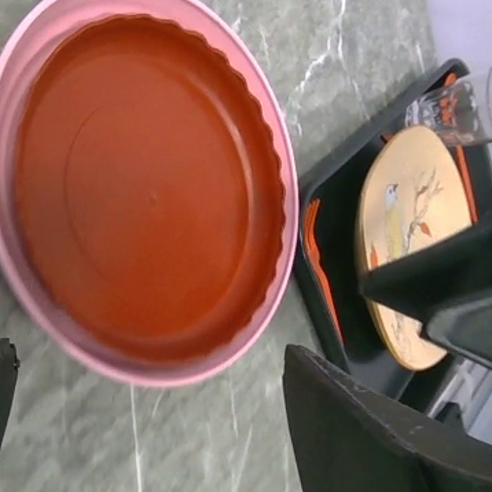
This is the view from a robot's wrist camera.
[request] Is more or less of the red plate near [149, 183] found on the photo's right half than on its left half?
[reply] Less.
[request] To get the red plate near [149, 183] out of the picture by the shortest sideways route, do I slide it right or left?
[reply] Left.
